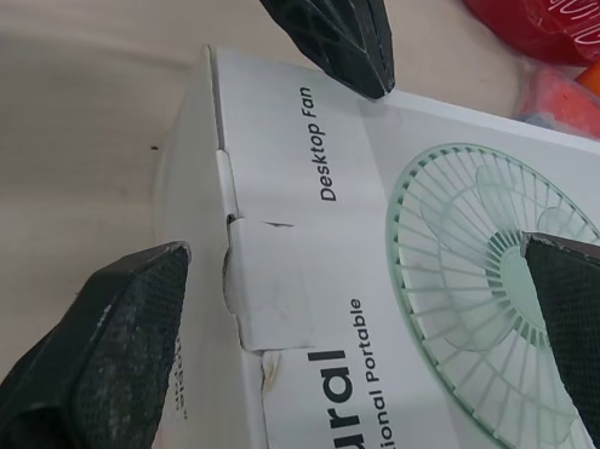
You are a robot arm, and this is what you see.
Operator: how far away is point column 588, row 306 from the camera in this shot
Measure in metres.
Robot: 0.077
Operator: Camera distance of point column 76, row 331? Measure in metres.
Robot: 0.064
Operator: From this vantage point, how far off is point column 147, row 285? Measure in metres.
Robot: 0.080
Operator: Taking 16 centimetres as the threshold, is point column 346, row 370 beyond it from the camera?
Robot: no
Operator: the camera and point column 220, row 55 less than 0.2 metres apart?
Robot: yes
